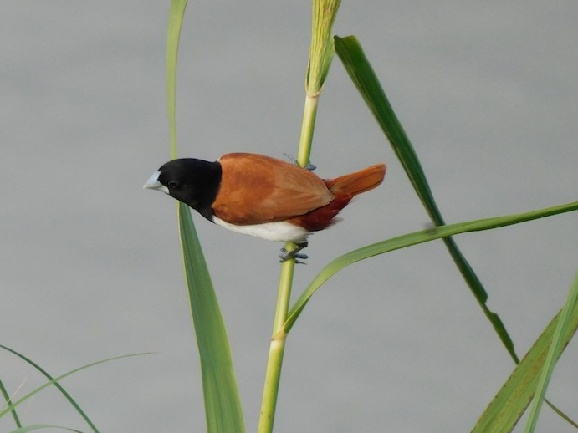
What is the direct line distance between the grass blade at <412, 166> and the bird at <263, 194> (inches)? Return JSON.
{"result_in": 3.4}
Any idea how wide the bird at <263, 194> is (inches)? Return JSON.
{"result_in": 1.6}
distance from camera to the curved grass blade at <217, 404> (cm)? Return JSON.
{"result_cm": 65.5}
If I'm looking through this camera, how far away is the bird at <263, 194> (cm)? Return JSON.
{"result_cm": 67.9}
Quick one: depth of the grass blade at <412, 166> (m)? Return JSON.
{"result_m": 0.615}
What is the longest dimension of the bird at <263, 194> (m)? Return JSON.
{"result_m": 0.114}
